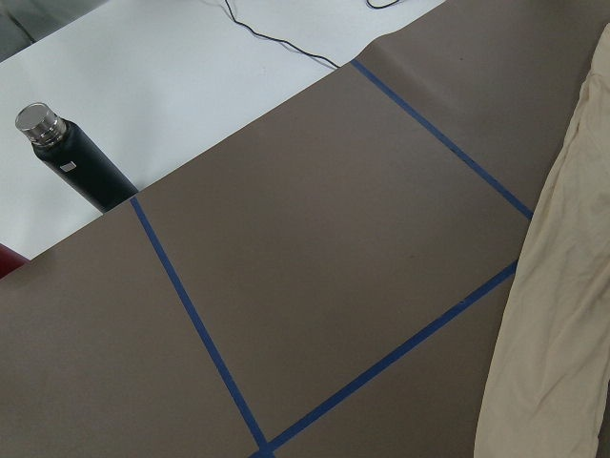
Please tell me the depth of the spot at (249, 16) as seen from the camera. The spot at (249, 16) lies at roughly 96.5 cm from the camera.
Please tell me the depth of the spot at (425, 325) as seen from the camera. The spot at (425, 325) lies at roughly 49.2 cm from the camera.
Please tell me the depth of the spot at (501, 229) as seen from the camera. The spot at (501, 229) lies at roughly 52.8 cm from the camera.
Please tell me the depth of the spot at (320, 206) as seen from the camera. The spot at (320, 206) lies at roughly 58.7 cm from the camera.
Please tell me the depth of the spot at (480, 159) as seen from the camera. The spot at (480, 159) lies at roughly 57.7 cm from the camera.
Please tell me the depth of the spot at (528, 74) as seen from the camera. The spot at (528, 74) lies at roughly 62.8 cm from the camera.
